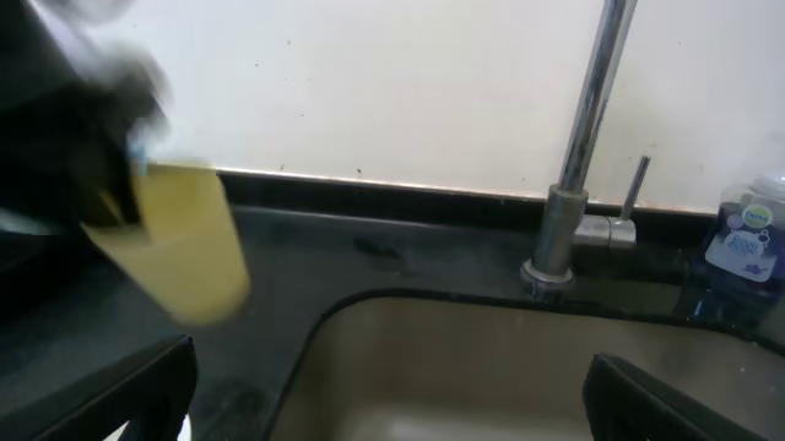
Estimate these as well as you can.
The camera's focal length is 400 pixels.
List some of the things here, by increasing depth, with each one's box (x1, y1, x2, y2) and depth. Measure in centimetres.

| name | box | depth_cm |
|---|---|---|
| metal faucet | [521, 0, 650, 289] | 38.2 |
| sink | [270, 298, 785, 441] | 38.4 |

